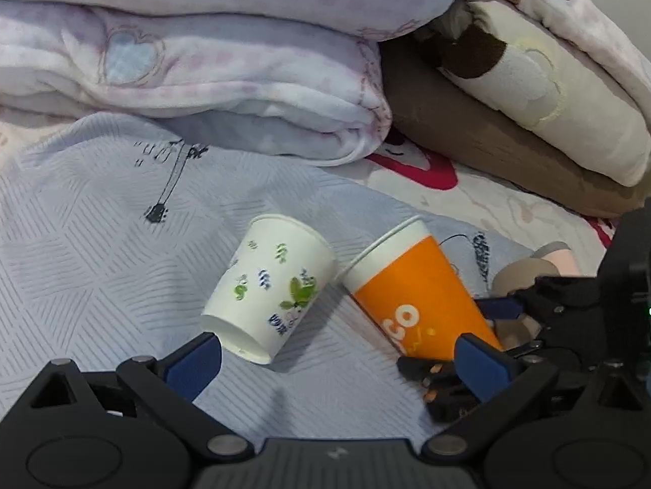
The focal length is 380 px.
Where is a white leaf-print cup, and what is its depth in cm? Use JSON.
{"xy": [270, 296], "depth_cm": 21.3}
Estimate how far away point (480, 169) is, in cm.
54.6
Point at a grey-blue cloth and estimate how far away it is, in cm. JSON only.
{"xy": [80, 291], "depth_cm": 21.2}
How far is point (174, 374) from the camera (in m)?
0.10
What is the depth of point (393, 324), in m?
0.26
